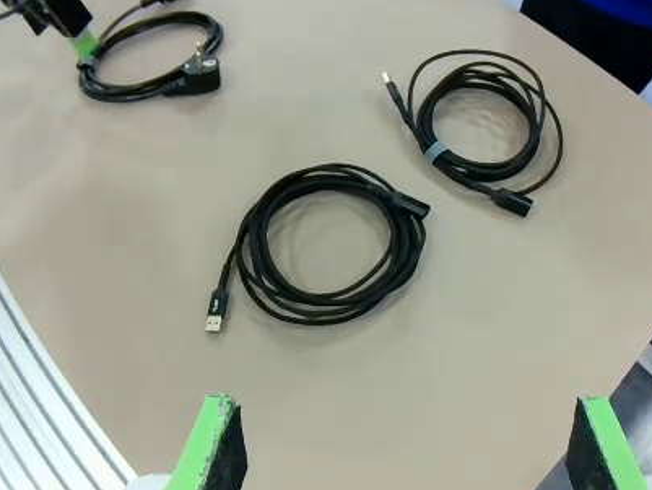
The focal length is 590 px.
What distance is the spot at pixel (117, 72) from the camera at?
Approximately 597 mm

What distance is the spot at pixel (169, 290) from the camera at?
Approximately 482 mm

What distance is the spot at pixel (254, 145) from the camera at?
Approximately 542 mm

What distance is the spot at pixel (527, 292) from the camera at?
Approximately 466 mm

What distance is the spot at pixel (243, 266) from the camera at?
Approximately 480 mm

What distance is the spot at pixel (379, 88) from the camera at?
Approximately 566 mm

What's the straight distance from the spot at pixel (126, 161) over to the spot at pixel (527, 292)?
Approximately 386 mm

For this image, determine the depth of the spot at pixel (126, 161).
Approximately 542 mm

